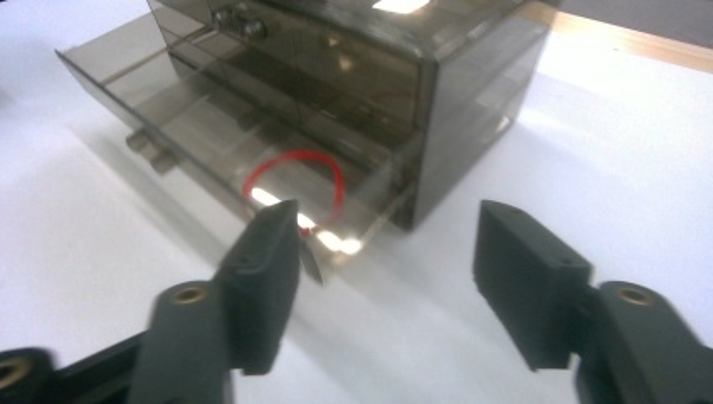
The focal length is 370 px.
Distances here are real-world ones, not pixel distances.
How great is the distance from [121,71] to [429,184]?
8.89 inches

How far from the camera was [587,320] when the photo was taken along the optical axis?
67mm

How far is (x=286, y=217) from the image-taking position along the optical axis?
0.09 m

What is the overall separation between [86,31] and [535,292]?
47.8 cm

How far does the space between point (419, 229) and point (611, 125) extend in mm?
173

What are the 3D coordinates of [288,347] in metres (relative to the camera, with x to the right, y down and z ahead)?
(-0.031, 0.067, 0.168)

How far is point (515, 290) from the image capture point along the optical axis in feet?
0.26

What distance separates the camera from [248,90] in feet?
0.77

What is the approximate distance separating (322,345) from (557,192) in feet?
0.54

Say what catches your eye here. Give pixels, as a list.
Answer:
- red rubber band (296, 177)

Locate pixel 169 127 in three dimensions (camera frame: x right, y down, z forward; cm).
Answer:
(-13.6, -5.4, 26.4)

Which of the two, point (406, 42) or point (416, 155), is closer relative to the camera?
point (406, 42)

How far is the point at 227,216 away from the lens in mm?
218

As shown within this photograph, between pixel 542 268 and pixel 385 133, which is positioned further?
pixel 385 133

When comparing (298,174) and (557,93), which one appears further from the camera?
(557,93)

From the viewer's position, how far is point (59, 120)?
0.28 meters

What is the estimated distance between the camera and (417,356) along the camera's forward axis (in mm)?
165

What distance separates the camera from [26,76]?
1.068 ft
